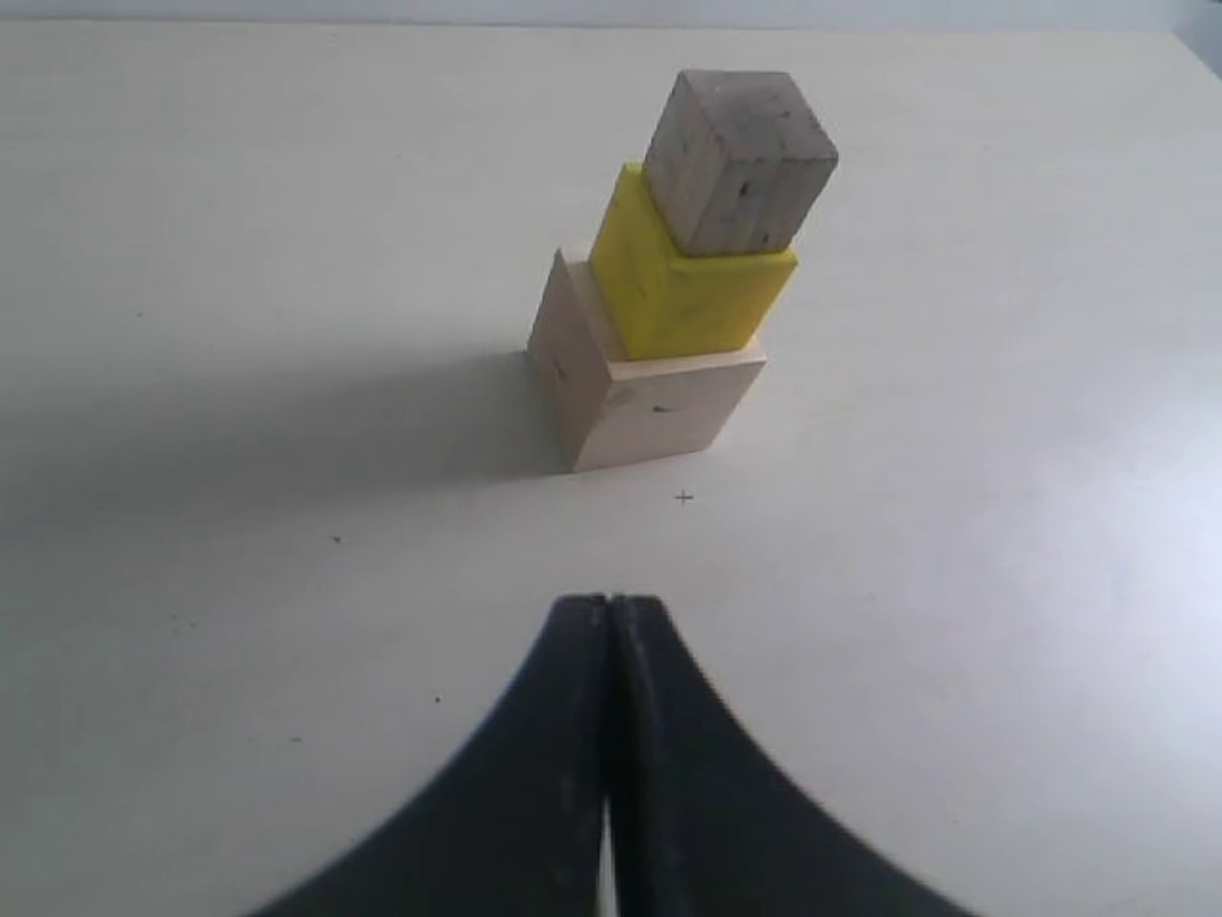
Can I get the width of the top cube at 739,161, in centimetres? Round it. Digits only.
8
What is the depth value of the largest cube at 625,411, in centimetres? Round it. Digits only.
43
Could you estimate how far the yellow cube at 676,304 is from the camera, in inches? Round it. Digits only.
15
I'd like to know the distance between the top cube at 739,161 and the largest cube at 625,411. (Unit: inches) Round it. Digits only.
5
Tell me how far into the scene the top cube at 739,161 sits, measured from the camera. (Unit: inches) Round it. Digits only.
13
